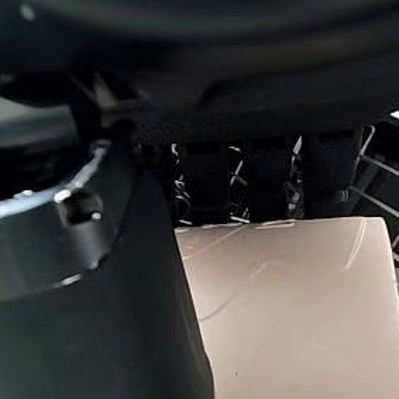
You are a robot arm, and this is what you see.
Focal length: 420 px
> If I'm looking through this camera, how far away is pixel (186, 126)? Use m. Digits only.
0.079
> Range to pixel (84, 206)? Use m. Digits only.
0.059
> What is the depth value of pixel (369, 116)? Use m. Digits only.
0.078
